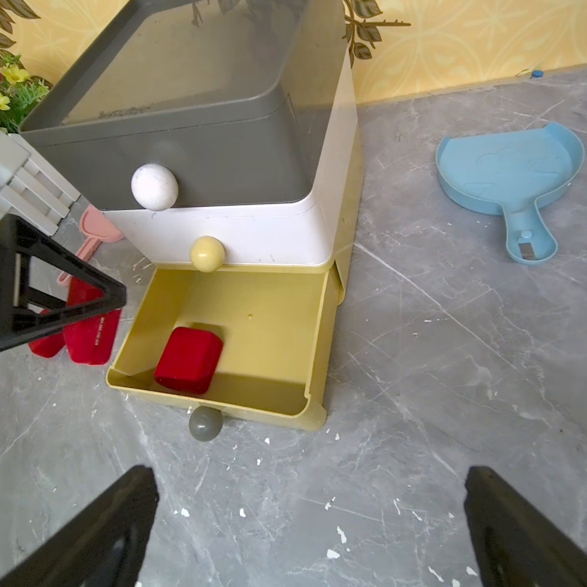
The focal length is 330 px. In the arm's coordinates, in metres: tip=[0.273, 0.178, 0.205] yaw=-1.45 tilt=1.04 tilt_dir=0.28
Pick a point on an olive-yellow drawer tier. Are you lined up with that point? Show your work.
Olive-yellow drawer tier: pixel (269, 314)
Where the gripper would land if lowered vertically: (368, 506)
Gap right in the image ≈ -0.089 m
Gap up in the image ≈ 0.165 m
Image right, in the arm's axes = (cos(yaw), sin(yaw)) = (cos(-1.45), sin(-1.45)) = (0.121, -0.993)
Image up, in the arm's axes = (-sin(yaw), cos(yaw)) = (0.993, 0.121)
Move = gap right × image right + gap up × image up = -0.089 × (0.121, -0.993) + 0.165 × (0.993, 0.121) = (0.153, 0.108) m
Goal = tip + move = (0.273, 0.178) + (0.153, 0.108) = (0.426, 0.286) m
Distance to move = √(0.153² + 0.108²) = 0.187 m
Lined up (within 0.02 m)? 0.187 ≥ 0.02, so no
